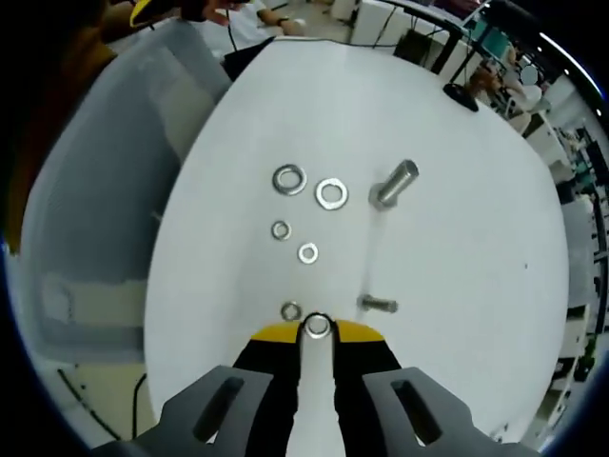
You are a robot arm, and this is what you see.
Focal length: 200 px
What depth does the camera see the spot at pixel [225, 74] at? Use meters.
The spot at pixel [225, 74] sits about 0.234m away.
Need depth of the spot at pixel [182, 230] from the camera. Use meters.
0.183m or so.
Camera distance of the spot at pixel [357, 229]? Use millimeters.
Somewhere near 198mm.
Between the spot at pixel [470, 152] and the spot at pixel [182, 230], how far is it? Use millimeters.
Somewhere around 448mm.
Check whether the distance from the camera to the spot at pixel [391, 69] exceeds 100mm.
Yes
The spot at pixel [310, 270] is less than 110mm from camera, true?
No
